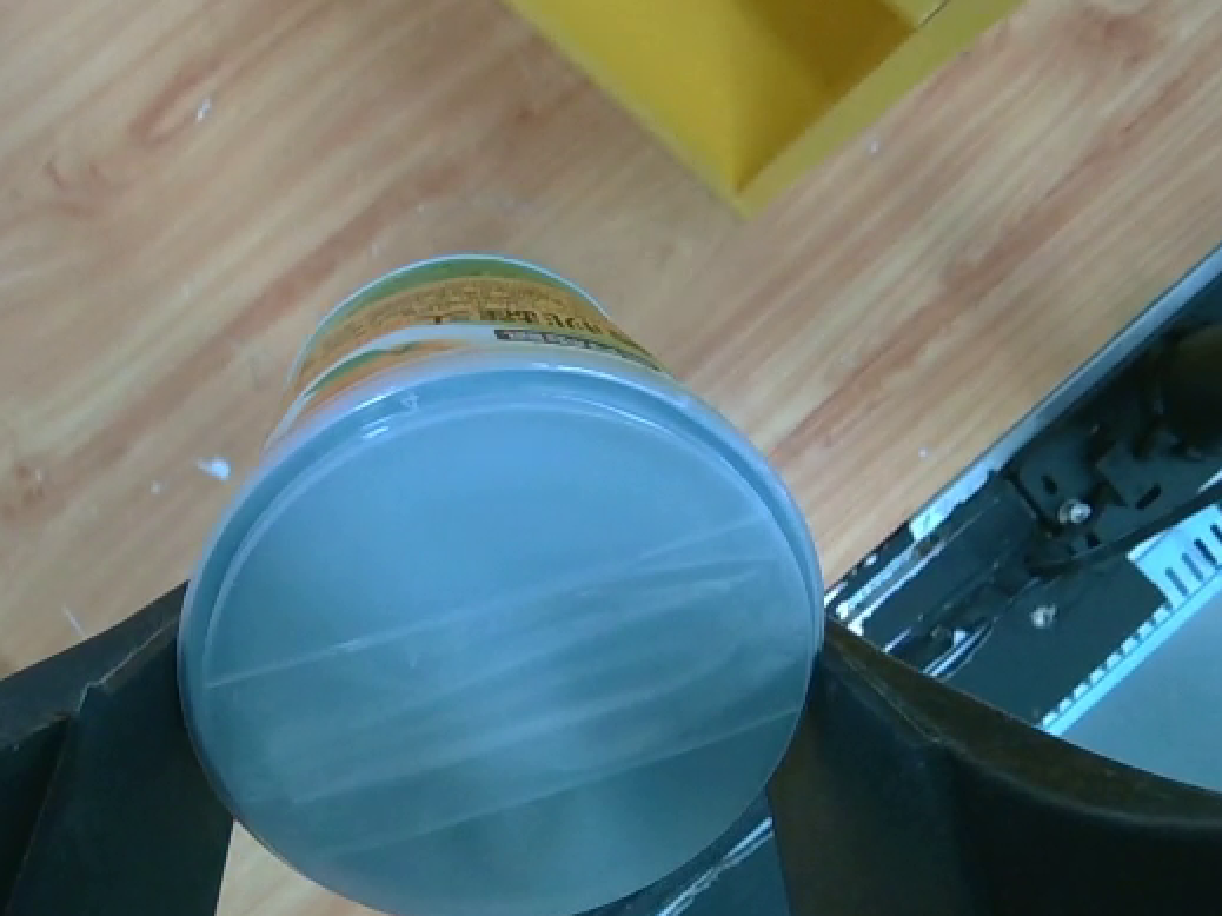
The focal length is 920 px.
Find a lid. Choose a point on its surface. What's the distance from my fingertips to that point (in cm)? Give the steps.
Where the fingertips would meet: at (513, 589), depth ~ 14.9 cm
Lid: at (500, 632), depth ~ 10.0 cm
Ahead = object depth - fingertip depth = 10.0 - 14.9 = -4.9 cm
Right of the fingertips ~ -0.1 cm
Down from the fingertips ~ -0.1 cm
Total distance = sqrt(ahead**2 + right**2 + down**2) = sqrt((-4.9)**2 + (-0.1)**2 + (-0.1)**2) = 4.9 cm
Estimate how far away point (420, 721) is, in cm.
10.2
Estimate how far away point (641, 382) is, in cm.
9.6
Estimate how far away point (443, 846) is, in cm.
10.9
